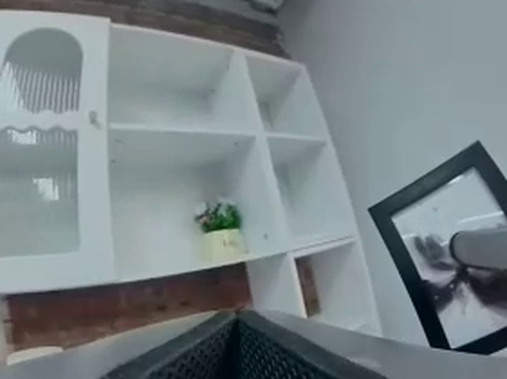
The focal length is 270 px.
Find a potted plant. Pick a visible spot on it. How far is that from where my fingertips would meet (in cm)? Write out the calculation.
Where the fingertips would meet: at (247, 300), depth: about 11.0 cm
Potted plant: at (219, 219), depth: about 75.8 cm
Ahead = object depth - fingertip depth = 75.8 - 11.0 = 64.8 cm
Right of the fingertips: about -3.5 cm
Down from the fingertips: about 6.9 cm
Total distance = sqrt(ahead^2 + right^2 + down^2) = sqrt(64.8^2 + (-3.5)^2 + 6.9^2) = 65.3 cm
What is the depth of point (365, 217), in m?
1.144
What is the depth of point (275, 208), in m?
0.682
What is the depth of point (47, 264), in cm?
41.1
